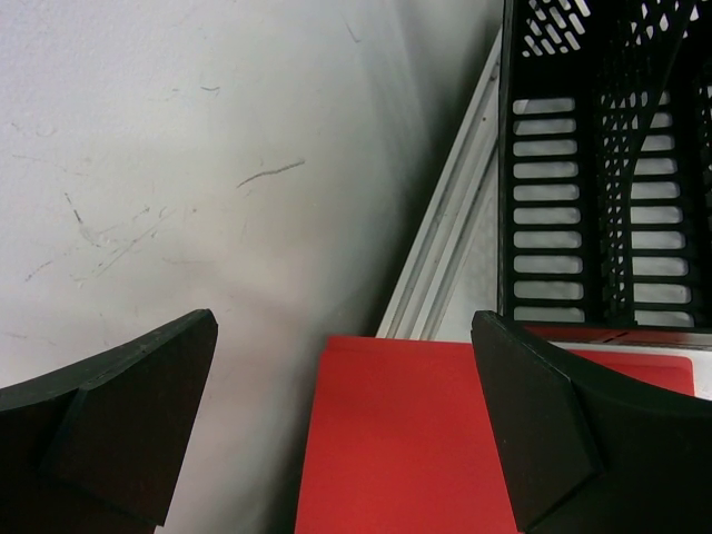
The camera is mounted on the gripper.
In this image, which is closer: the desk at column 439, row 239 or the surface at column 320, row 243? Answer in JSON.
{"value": "surface at column 320, row 243"}
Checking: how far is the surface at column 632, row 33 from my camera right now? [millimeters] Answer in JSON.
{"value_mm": 306}
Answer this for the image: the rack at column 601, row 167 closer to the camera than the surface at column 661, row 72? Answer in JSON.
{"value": false}
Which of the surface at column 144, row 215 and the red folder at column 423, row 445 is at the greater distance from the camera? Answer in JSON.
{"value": "red folder at column 423, row 445"}
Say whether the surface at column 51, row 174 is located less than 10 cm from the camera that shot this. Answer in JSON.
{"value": false}
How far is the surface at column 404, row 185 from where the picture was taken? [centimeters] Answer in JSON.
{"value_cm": 52.7}
